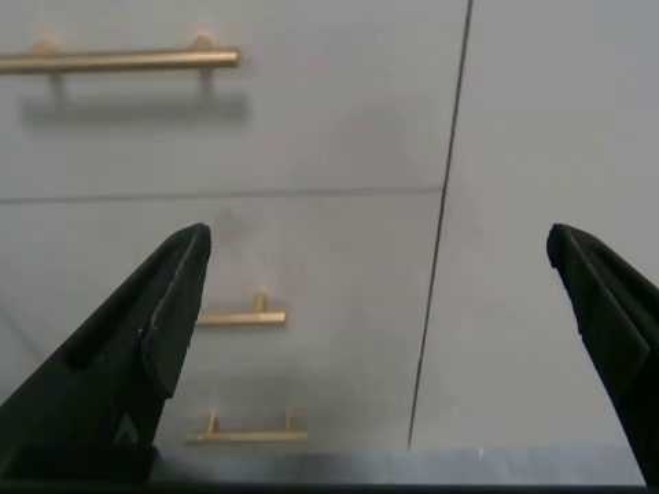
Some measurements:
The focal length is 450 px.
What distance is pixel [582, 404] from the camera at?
Around 0.597 meters.
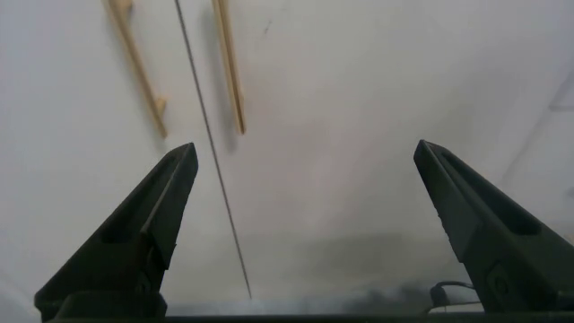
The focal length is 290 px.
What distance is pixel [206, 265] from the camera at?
Around 0.505 meters.
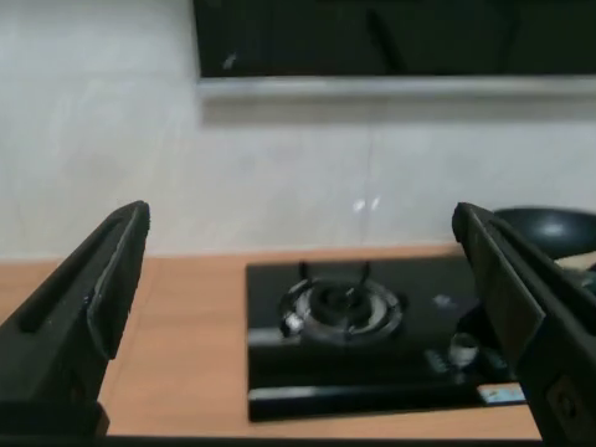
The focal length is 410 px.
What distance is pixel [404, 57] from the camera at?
Around 0.770 meters.
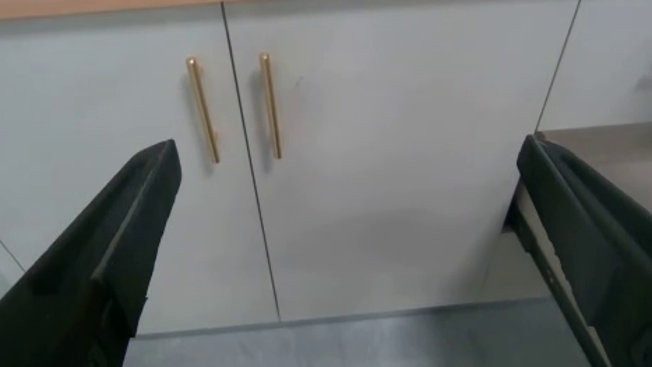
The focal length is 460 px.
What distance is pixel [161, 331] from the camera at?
Around 0.928 meters.
